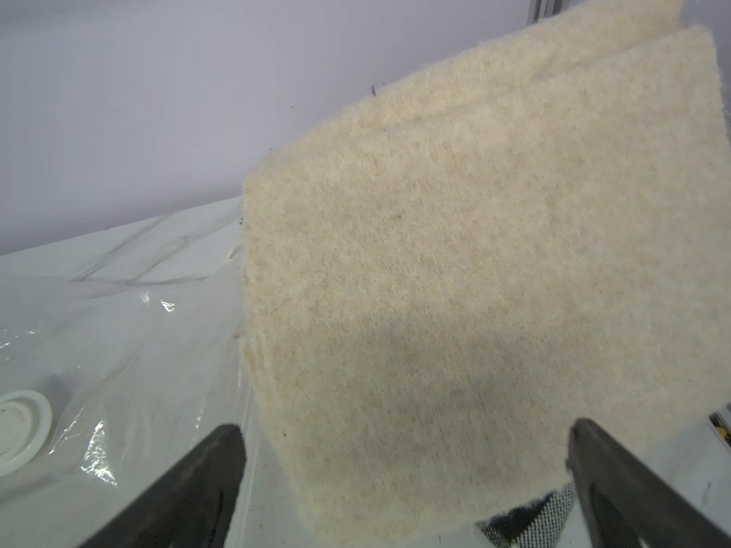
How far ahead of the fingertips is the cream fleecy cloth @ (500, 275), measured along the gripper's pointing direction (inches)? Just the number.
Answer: 3.6
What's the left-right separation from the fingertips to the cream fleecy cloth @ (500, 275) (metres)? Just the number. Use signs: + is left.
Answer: -0.050
